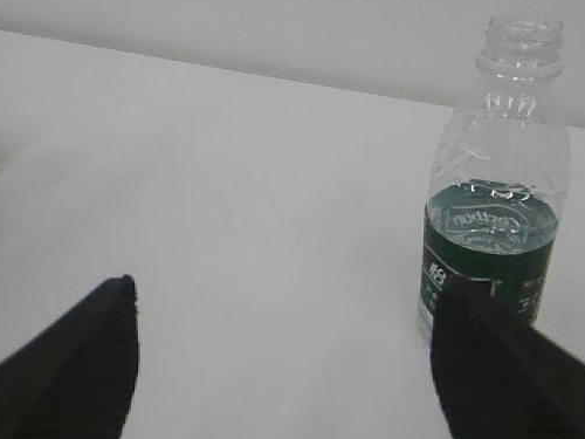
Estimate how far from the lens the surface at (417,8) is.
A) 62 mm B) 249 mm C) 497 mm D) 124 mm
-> C
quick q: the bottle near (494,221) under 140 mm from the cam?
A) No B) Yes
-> A
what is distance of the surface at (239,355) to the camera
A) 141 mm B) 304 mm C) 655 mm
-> B
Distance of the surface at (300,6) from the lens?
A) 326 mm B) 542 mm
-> B
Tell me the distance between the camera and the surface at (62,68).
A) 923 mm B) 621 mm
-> B
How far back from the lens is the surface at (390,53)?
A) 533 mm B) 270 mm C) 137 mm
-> A
